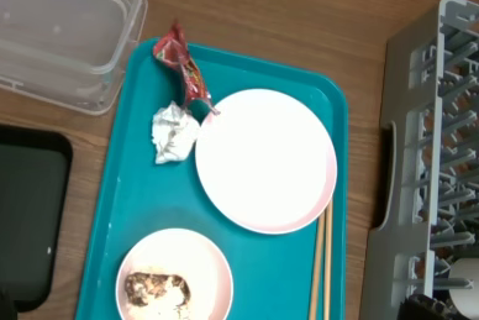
The lateral move that lines the hand up with the small bowl near (175, 251) is 1.4 in to the left.
To reach the plate near (266, 155), the hand has to go right.
The fingertips would come level with the plate near (266, 155) after a forward move of 15.9 in.
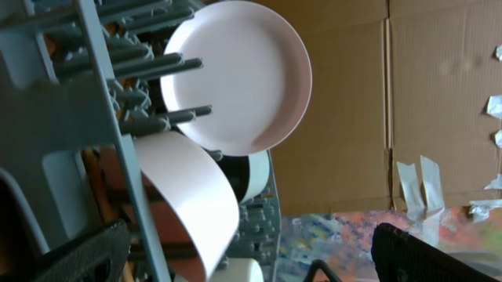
The fingertips would come level with the plate near (252, 81) after a forward move of 10.3 in.
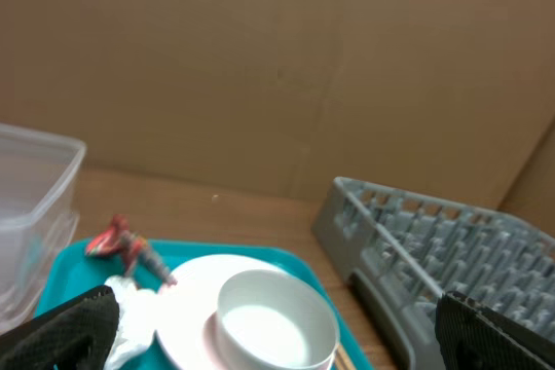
The fingertips would come level with the small bowl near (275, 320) after a forward move of 7.7 in.
